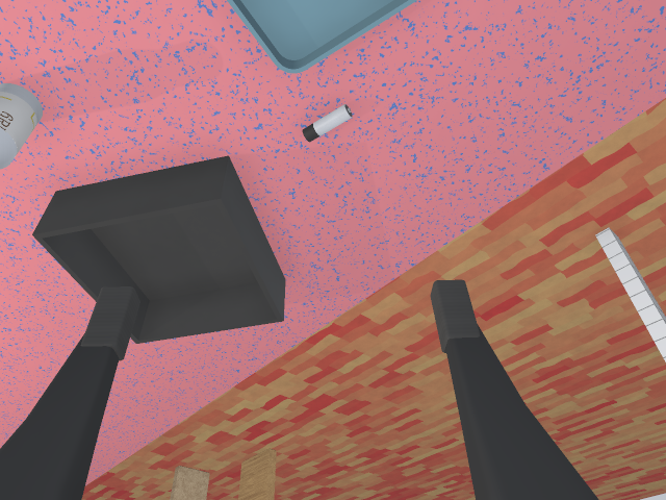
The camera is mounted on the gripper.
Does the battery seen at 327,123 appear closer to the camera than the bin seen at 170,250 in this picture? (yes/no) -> yes
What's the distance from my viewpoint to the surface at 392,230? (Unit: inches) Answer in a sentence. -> In this image, the depth of the surface at 392,230 is roughly 23.7 in.
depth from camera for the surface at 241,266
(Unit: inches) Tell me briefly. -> The surface at 241,266 is at a depth of 25.1 in.
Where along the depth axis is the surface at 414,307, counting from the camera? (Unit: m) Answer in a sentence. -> The surface at 414,307 lies at roughly 1.888 m from the camera.
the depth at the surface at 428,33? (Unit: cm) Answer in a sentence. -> Seen from the camera, the surface at 428,33 lies at a depth of 42.7 cm.
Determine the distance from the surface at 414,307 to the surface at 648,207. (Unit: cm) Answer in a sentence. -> The segment joining the surface at 414,307 and the surface at 648,207 has a length of 83.8 cm.
